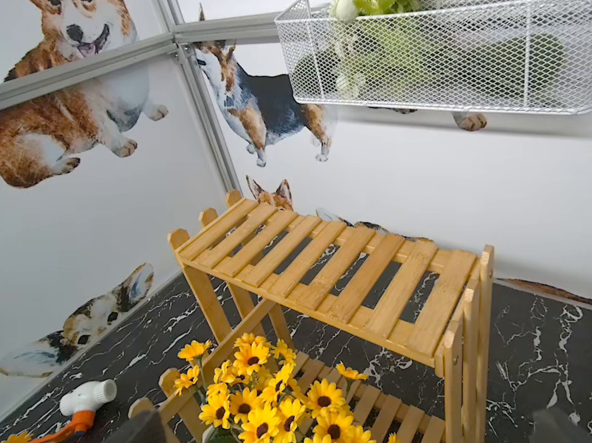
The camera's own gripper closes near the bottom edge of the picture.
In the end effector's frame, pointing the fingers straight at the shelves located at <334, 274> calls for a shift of 1.5 cm to the left and 9.7 cm down.
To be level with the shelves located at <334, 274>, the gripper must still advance 20.0 cm.
